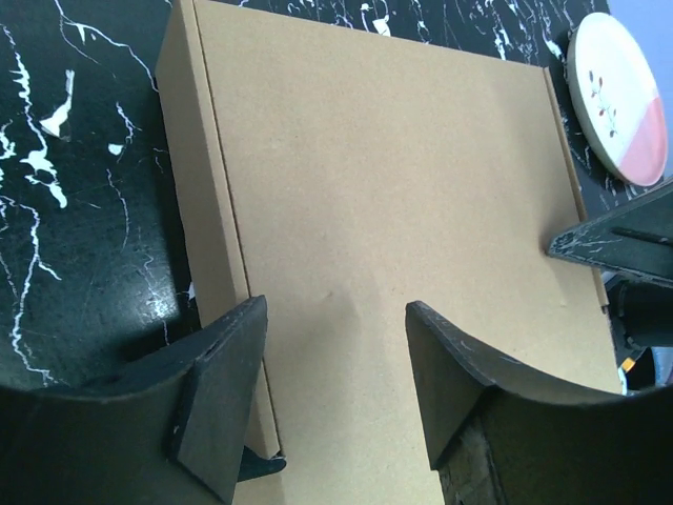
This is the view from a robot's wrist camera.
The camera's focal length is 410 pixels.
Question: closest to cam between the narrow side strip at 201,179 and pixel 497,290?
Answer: the narrow side strip at 201,179

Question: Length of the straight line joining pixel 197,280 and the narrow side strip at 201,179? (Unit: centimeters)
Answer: ~4.9 centimetres

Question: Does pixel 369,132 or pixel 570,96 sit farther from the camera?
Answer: pixel 570,96

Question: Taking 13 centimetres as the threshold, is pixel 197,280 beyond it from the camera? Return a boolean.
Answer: true

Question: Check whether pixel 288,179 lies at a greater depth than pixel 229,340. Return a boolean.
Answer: true

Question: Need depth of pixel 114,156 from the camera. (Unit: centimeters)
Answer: ~19.1 centimetres

